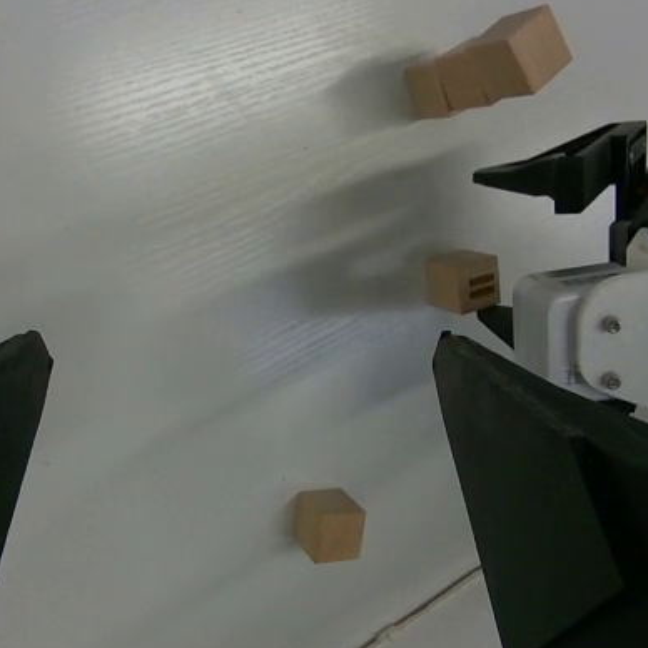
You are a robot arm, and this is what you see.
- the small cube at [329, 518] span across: 0.040m
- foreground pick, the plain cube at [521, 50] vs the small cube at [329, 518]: the plain cube
